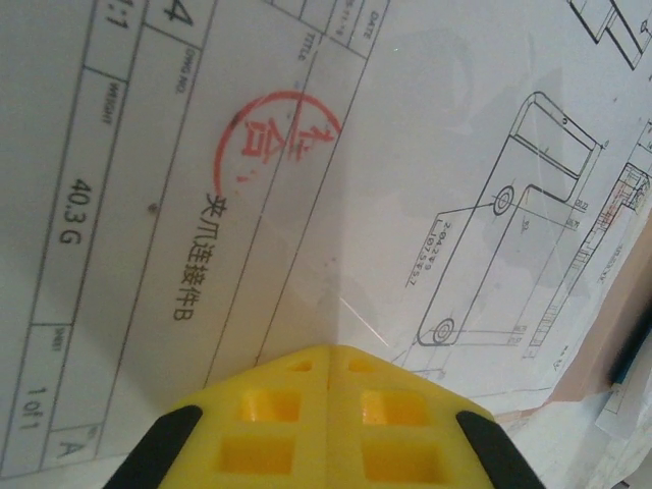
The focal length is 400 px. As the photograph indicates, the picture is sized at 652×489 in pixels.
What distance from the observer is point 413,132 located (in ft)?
0.271

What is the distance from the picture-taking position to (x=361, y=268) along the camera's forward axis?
0.294 ft

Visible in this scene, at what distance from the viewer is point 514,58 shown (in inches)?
3.52

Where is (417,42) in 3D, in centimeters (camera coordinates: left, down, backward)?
(-1.7, -3.7, -7.4)

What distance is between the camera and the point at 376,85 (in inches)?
2.89

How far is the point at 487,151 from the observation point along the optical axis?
0.319ft

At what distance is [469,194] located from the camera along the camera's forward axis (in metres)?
0.100

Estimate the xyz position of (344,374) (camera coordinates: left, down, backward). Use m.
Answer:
(-0.004, 0.025, -0.075)

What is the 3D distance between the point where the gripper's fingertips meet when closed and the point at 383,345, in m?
0.018

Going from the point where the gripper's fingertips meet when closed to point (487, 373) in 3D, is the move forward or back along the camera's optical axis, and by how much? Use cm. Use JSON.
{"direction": "forward", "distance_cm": 5.0}

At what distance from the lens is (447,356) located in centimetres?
12.5

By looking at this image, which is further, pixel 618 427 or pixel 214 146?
pixel 618 427

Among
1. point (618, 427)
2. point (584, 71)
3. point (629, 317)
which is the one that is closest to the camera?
point (584, 71)

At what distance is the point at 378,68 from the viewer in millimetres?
72

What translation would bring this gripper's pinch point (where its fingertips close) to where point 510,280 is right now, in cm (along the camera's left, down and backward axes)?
(-5.9, -1.7, -3.3)

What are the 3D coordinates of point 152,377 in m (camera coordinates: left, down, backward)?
(0.031, 0.025, -0.072)

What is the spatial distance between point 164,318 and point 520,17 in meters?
0.095

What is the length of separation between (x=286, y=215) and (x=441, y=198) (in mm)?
41

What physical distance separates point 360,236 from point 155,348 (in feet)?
0.149

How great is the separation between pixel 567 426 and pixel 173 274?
0.264m

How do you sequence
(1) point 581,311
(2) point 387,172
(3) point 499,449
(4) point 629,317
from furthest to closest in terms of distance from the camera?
1. (4) point 629,317
2. (1) point 581,311
3. (2) point 387,172
4. (3) point 499,449

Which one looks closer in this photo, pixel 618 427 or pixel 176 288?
pixel 176 288

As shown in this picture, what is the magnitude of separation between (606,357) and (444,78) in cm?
21.8

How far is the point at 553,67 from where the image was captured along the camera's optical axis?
0.098 metres

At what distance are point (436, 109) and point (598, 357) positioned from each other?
0.201 metres

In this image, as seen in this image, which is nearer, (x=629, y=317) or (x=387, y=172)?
(x=387, y=172)

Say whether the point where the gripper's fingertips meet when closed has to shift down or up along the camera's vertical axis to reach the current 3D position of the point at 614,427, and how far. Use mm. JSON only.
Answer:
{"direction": "down", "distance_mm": 100}
